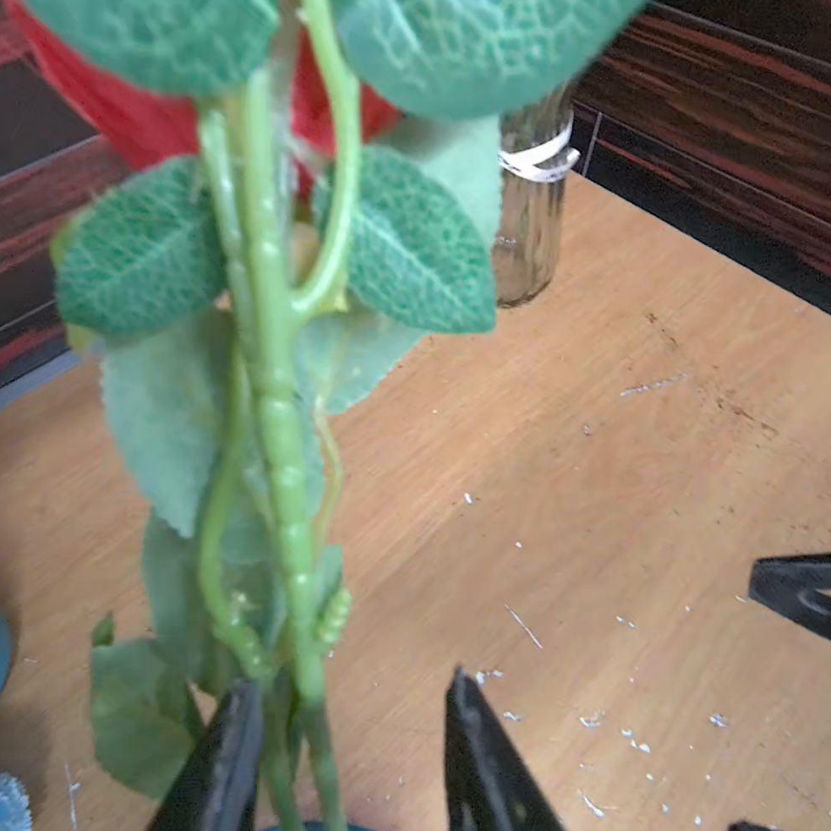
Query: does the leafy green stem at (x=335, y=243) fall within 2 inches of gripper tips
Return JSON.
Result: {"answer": false}
